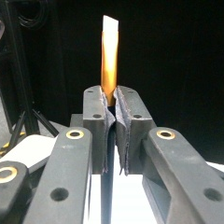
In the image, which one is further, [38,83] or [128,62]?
[38,83]

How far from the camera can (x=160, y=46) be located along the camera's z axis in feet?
3.462

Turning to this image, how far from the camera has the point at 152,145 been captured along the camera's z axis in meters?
0.073

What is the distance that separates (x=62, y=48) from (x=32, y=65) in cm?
29.3

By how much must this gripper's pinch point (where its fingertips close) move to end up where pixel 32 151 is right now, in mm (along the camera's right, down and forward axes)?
(-208, 101, 398)

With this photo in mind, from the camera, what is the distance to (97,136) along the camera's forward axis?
8.2cm

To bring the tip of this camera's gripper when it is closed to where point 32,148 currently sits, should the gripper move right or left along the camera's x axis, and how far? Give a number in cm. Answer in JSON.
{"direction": "left", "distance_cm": 21.2}

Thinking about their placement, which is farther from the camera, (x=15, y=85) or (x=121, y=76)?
(x=15, y=85)

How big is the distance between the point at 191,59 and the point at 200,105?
9.91 inches

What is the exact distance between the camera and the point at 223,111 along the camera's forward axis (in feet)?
3.553

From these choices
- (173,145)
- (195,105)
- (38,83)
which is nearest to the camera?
(173,145)

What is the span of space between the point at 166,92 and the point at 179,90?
0.220 ft

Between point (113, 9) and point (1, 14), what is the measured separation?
24.54 inches

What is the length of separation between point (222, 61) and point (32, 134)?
125.1 cm

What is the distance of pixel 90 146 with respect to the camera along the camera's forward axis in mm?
70

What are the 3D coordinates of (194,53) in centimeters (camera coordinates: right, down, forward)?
(39.9, -28.4, 102.0)

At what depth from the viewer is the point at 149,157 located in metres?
0.078

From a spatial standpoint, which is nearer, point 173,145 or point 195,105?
point 173,145

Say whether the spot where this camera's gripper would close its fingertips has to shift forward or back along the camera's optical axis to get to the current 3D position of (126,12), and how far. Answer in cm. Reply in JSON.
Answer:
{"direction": "forward", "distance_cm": 93.3}

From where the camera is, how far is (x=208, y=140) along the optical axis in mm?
1167

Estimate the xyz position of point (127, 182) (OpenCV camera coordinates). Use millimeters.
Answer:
(29, 137, 396)

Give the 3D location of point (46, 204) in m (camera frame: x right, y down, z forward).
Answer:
(-0.015, 0.022, 0.046)

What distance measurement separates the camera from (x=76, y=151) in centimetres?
6.5

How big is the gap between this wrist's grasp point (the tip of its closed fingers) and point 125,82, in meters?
1.102

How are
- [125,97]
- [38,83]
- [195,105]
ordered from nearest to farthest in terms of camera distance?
[125,97] → [195,105] → [38,83]

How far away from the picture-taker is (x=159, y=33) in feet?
3.388

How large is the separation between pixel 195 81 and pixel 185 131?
0.291 meters
